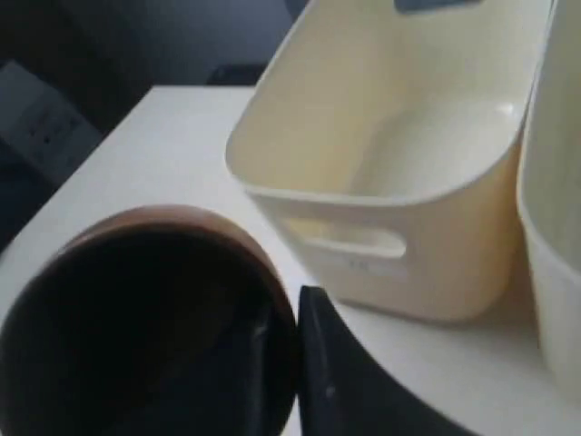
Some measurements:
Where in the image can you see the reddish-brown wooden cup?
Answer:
<145, 318>
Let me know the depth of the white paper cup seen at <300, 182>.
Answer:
I can't tell, because I don't see any white paper cup.
